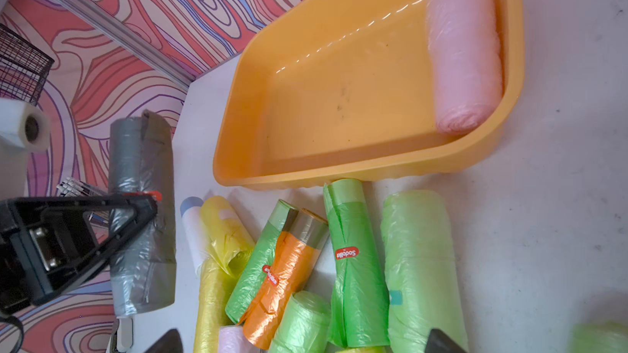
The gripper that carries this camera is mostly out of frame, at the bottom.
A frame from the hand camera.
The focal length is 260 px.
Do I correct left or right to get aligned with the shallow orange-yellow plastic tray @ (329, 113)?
right
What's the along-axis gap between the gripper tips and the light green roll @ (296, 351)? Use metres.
0.093 metres
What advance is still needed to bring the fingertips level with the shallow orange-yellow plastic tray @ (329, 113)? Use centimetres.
31.2 centimetres
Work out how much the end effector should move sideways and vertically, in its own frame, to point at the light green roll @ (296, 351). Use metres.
0.007 metres to the left / 0.140 metres down
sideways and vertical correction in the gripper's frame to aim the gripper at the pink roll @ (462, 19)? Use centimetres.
14.1 centimetres to the right / 11.8 centimetres up
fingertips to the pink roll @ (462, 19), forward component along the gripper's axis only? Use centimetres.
21.1 centimetres
